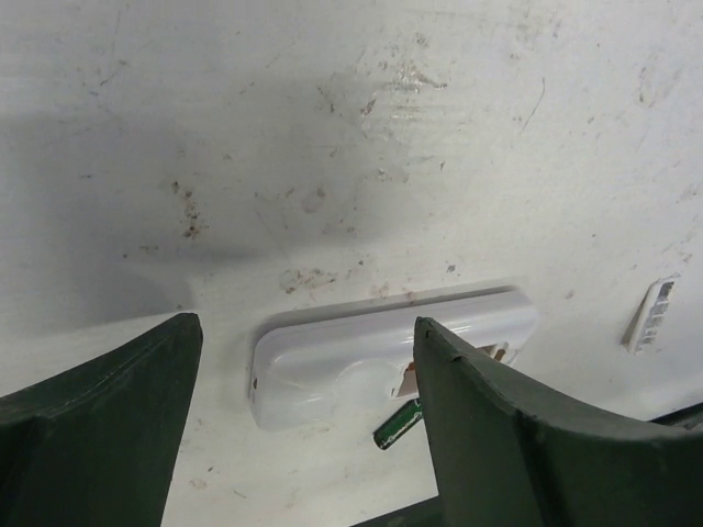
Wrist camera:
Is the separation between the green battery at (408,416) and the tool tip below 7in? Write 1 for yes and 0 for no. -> 1
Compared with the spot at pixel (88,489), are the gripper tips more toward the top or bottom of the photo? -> top
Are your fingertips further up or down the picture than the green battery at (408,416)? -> up
